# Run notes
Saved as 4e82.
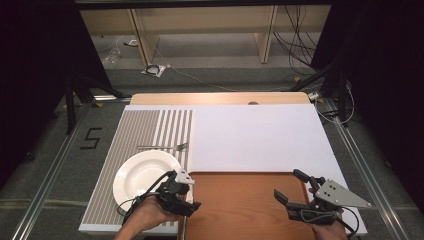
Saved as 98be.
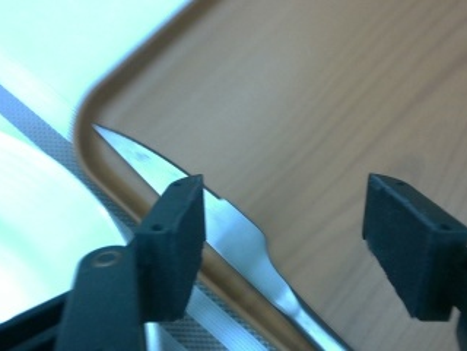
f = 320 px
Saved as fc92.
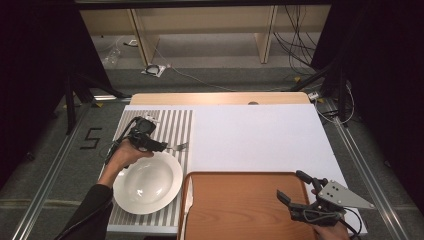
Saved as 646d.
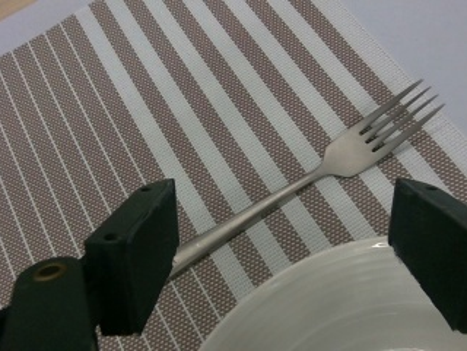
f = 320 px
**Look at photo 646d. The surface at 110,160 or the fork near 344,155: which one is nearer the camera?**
fork near 344,155

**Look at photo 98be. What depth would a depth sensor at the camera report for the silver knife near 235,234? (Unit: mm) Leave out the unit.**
150

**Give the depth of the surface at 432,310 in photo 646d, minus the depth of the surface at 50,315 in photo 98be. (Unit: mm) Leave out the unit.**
61

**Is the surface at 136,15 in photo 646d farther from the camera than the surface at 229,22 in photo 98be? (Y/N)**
Y

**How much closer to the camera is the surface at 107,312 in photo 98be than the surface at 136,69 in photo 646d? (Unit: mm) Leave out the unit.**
156

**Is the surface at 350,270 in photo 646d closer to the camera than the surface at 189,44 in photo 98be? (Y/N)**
Y

